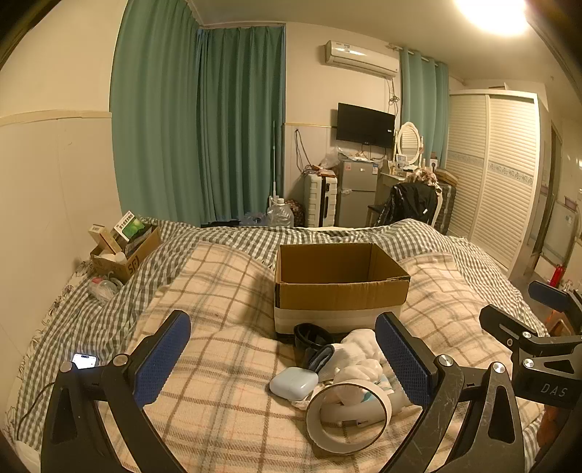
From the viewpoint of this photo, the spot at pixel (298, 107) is 207cm away.
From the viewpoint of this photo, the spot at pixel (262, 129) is 219cm away.
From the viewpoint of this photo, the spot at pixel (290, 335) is 34cm away.
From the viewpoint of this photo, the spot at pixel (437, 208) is 217cm away.
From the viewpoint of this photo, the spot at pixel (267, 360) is 27cm away.
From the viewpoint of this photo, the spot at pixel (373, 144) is 223cm away.
